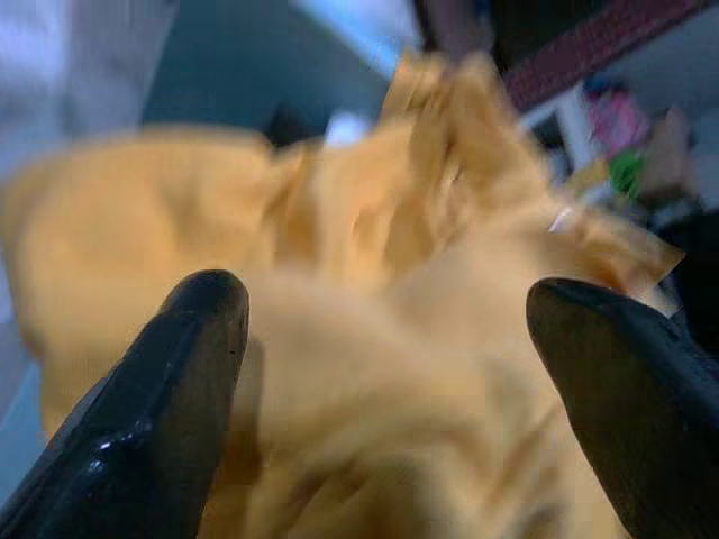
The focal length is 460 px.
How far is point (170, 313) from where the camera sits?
0.251 feet

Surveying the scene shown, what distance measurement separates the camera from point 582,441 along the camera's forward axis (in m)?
0.087

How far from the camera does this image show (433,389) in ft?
0.358

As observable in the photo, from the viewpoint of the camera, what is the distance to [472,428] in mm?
108

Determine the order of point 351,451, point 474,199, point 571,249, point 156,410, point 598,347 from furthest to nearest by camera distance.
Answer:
point 474,199 > point 571,249 > point 351,451 > point 598,347 > point 156,410

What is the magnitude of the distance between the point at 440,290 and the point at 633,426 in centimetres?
8.3

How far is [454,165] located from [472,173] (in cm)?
1.3

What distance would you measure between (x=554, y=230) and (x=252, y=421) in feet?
0.517

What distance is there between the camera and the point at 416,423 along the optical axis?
10.5 centimetres

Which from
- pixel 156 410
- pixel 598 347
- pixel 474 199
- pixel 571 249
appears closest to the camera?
pixel 156 410

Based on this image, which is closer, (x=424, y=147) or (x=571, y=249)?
(x=571, y=249)

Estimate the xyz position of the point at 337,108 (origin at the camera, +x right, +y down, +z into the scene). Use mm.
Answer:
(-17, -110, 309)

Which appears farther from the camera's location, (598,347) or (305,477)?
(305,477)

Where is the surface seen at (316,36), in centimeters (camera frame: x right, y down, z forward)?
(-2.9, -14.6, 28.3)

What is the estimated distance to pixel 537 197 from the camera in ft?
0.852

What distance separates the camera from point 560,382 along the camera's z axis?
0.314 ft

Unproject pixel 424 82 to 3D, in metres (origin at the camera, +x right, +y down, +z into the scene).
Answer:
(0.041, -0.123, 0.298)

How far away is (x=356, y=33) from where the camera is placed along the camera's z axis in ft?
0.927

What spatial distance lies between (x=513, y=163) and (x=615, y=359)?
8.70 inches

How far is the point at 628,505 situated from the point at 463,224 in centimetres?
18.6

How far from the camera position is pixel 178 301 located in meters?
0.082

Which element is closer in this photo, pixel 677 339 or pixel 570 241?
pixel 677 339

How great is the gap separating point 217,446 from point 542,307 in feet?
0.241
